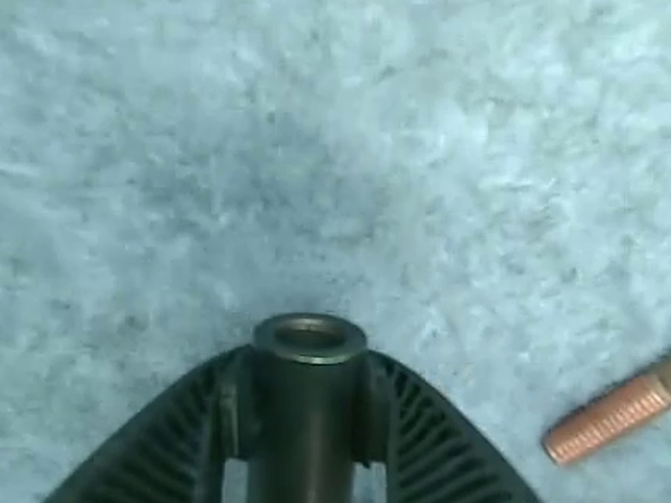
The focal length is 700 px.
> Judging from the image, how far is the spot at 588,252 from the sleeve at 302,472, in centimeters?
7 centimeters or so.
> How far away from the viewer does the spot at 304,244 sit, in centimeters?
Approximately 13 centimeters.
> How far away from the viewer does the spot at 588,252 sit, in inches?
It's about 5 inches away.
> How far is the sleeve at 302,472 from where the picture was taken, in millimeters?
It's about 116 millimeters away.
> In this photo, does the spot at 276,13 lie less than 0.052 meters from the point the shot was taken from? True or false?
false
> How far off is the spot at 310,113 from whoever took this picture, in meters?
I'd say 0.12 meters.
